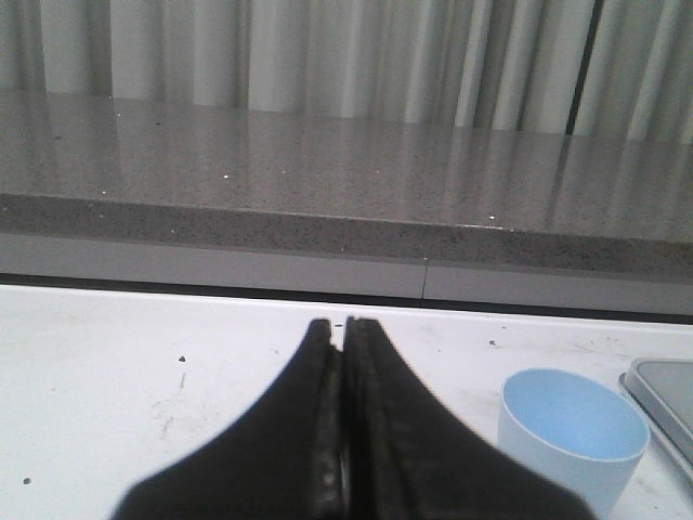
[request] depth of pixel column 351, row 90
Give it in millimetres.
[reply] around 1110 millimetres
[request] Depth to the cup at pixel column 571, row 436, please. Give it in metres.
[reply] around 0.327 metres
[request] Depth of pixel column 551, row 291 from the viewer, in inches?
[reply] around 22.3 inches
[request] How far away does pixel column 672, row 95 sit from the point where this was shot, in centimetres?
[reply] around 114.0 centimetres
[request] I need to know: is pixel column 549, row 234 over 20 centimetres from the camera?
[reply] yes
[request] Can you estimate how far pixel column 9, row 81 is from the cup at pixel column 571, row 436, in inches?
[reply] around 47.7 inches
